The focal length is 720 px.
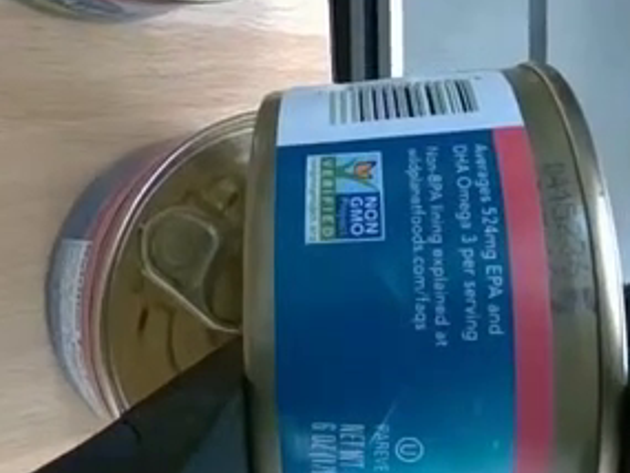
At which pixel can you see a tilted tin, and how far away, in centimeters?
(438, 326), 8.3 centimeters

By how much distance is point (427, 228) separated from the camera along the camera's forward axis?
85 mm

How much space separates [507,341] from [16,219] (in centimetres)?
12.6

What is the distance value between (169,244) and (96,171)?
5.3cm

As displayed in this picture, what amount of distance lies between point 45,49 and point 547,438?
0.142 m

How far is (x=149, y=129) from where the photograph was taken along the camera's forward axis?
7.32 inches

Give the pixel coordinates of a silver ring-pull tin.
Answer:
(151,286)

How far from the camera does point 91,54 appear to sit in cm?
17.6

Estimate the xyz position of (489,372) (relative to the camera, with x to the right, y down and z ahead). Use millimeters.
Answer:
(20, 16, 82)

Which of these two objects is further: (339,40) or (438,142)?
(339,40)

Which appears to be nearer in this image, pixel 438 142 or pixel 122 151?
pixel 438 142

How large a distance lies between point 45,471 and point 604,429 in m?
0.060

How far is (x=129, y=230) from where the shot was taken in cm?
14.3

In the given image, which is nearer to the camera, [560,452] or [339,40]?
[560,452]

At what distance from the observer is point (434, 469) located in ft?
0.275

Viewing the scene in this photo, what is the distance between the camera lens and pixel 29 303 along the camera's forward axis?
170mm

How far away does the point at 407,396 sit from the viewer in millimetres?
83

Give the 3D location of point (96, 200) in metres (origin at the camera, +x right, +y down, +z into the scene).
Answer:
(-0.050, -0.008, 0.168)

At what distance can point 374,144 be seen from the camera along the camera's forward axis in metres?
0.092
